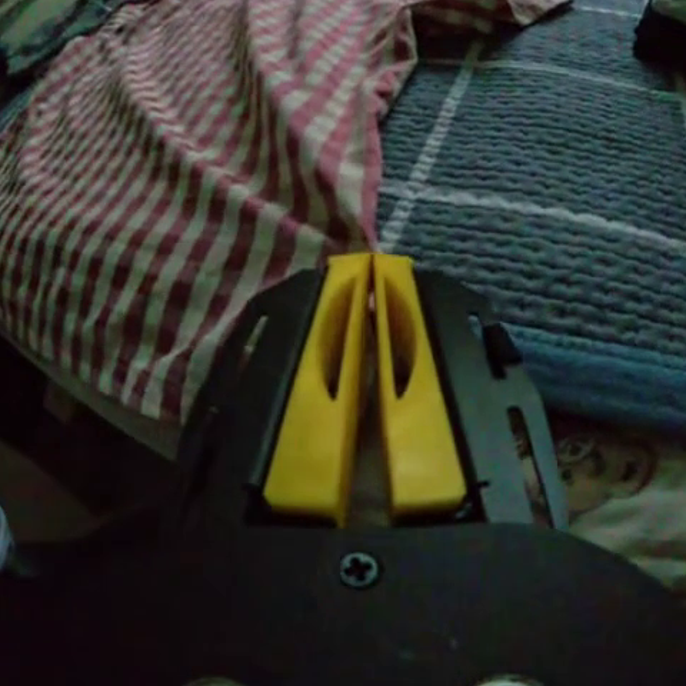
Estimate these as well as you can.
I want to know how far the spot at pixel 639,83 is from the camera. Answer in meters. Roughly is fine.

0.29

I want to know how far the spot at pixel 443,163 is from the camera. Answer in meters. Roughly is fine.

0.30

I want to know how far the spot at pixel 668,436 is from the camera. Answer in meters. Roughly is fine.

0.19

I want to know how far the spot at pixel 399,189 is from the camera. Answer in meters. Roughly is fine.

0.30

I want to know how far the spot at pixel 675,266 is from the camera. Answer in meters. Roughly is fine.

0.21

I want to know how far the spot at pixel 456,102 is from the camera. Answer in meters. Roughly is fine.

0.33

